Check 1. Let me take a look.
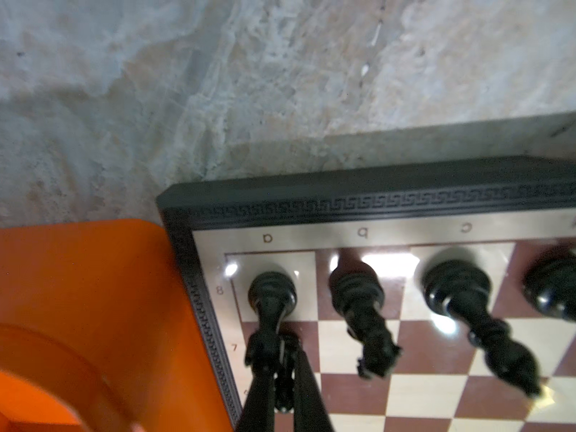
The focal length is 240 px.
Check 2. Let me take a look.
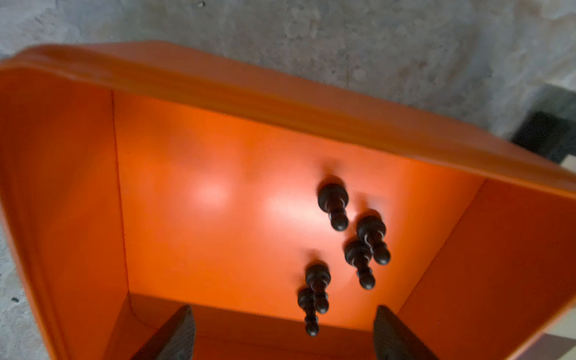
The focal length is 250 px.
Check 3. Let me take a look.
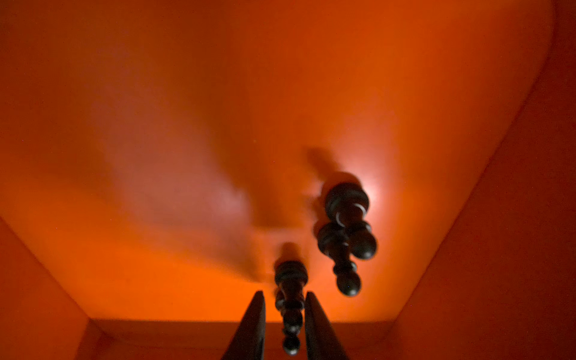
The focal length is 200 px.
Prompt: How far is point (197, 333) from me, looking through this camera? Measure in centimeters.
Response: It's about 13.0 centimetres away.

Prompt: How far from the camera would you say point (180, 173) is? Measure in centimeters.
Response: 7.2 centimetres or so.

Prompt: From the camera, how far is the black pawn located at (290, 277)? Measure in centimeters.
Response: It's roughly 9.4 centimetres from the lens.

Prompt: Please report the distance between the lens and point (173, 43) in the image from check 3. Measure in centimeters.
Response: About 5.2 centimetres from the camera.

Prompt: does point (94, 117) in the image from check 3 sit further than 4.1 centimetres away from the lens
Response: Yes

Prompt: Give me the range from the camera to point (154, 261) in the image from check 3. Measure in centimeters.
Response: Around 9.5 centimetres.

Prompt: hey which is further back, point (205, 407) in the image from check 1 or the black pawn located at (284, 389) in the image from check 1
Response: Point (205, 407) in the image from check 1 is the farther one.

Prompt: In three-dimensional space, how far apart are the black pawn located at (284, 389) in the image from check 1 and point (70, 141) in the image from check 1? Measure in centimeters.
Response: Around 11.3 centimetres, point to point.

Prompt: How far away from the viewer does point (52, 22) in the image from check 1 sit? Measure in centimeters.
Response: 7.4 centimetres or so.

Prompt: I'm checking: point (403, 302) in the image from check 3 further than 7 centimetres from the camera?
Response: Yes

